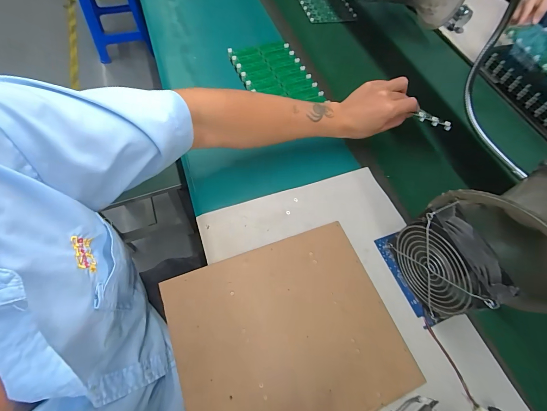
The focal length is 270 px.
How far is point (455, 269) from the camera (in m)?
0.326
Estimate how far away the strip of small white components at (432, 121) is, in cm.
46.1
